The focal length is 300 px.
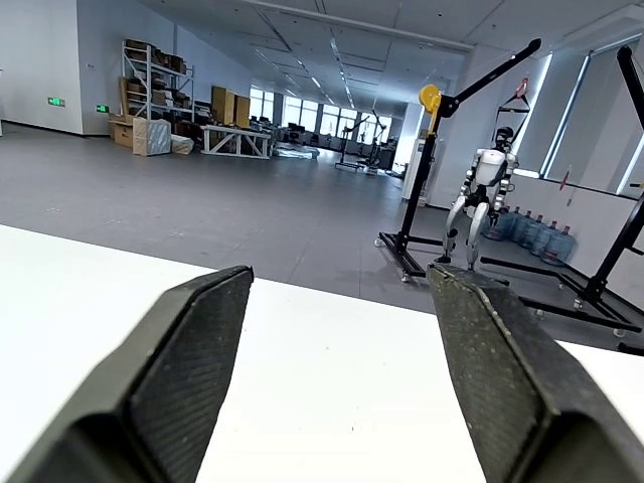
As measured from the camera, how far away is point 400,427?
270 millimetres

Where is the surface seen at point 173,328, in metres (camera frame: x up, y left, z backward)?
(-0.015, 0.032, -0.061)

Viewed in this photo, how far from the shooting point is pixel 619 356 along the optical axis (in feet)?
1.487

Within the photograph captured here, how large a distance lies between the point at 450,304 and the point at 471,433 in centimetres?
3.1

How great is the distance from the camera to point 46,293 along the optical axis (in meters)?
0.347

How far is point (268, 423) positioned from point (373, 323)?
0.203 metres

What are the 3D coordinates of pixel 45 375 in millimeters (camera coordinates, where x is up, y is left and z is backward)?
(-99, 239, -251)

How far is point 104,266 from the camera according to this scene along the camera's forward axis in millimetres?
423

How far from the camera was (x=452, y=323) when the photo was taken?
8.3cm

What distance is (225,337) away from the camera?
83 mm

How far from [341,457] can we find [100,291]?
337 millimetres

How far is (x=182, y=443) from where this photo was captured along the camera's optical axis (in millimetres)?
62

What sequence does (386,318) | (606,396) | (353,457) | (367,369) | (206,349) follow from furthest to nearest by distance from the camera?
(386,318) > (367,369) > (353,457) > (206,349) > (606,396)

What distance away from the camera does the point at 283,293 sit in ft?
1.451

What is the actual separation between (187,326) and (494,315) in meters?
0.065

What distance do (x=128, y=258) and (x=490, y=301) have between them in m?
0.517

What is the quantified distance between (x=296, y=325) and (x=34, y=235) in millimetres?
436

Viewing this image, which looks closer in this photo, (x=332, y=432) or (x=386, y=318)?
(x=332, y=432)

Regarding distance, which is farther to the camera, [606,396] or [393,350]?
[393,350]

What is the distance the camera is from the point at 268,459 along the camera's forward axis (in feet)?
0.735

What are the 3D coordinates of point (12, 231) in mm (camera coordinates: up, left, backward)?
(36, 491, -461)

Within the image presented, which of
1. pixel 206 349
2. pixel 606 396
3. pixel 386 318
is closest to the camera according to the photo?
pixel 606 396

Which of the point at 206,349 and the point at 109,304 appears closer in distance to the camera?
the point at 206,349
